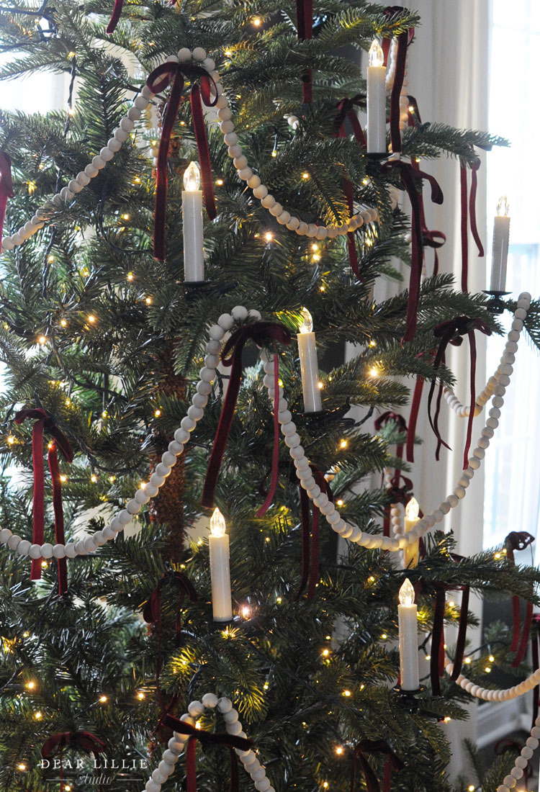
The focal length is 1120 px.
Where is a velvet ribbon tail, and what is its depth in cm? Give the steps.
Pixel: (165, 152)
Edges: (157, 258), (173, 63)
Size in pixels = √((173 − 157)² + (258 − 63)²) = 196 px
True size ≈ 17.6 cm
Distance = focal length × true size ÷ size in pixels = 1120 × 17.6 ÷ 196 = 100.6 cm
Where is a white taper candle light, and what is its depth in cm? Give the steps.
Pixel: (191, 226)
Edges: (191, 163), (193, 283)
Size in pixels = √((193 − 191)² + (283 − 163)²) = 120 px
True size ≈ 10.8 cm
Distance = focal length × true size ÷ size in pixels = 1120 × 10.8 ÷ 120 = 100.8 cm
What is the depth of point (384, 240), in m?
1.26
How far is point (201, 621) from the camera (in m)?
1.17
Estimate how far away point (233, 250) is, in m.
1.12
